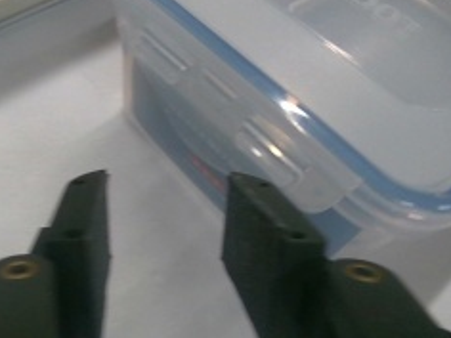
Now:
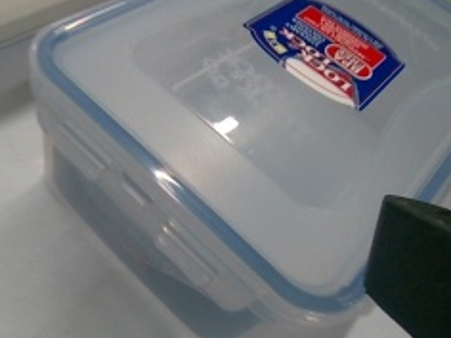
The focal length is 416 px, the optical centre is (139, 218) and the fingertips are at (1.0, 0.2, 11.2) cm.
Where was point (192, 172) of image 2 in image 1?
[278, 67]
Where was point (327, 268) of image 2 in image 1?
[435, 168]
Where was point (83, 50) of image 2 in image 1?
out of view
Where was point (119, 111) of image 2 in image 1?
[201, 15]
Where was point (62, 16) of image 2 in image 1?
out of view
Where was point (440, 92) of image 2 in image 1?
out of view
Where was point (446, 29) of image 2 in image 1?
out of view
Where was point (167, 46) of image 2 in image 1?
out of view
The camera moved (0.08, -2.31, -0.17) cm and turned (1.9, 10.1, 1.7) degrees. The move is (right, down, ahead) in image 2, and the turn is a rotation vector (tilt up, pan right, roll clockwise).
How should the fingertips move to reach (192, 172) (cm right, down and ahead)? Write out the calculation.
Match in image 1: (278, 67)
Lens distortion: small
With the camera's turn undone = (278, 67) rotated by (-1.9, -10.1, -1.7) degrees = (195, 85)
Parallax in y = 85 - 172 = -87 px
Pixels from centre = 85 - 218 = -133 px
Depth = (focal length * move down - pixels from centre * move ahead) / parallax = (416 * (-2.31) - (-133) * (-0.17)) / (-87) = (-960.96 - 22.61) / (-87) = -983.57 / (-87) = 11.3 cm
Right of the camera = (x - centre x) * depth / focal length = (192 - 139) * 11.3 / 416 = 1.4 cm
Down from the camera = (y - centre y) * depth / focal length = (172 - 218) * 11.3 / 416 = -1.2 cm
Offset = (right, down, depth) - fingertips = (1.4, -1.2, 11.3) - (1.0, 0.2, 11.2) = (0.4, -1.4, 0.1) cm
Between the fingers? maybe
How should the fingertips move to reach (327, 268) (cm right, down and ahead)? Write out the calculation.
Match in image 1: (435, 168)
Lens distortion: small
With the camera's turn undone = (435, 168) rotated by (-1.9, -10.1, -1.7) degrees = (334, 179)
Parallax in y = 179 - 268 = -89 px
Pixels from centre = 179 - 218 = -39 px
Depth = (focal length * move down - pixels from centre * move ahead) / parallax = (416 * (-2.31) - (-39) * (-0.17)) / (-89) = (-960.96 - 6.63) / (-89) = -967.59 / (-89) = 10.9 cm
Right of the camera = (x - centre x) * depth / focal length = (327 - 139) * 10.9 / 416 = 4.9 cm
Down from the camera = (y - centre y) * depth / focal length = (268 - 218) * 10.9 / 416 = 1.3 cm
Offset = (right, down, depth) - fingertips = (4.9, 1.3, 10.9) - (1.0, 0.2, 11.2) = (3.9, 1.1, -0.3) cm
Between the fingers? maybe
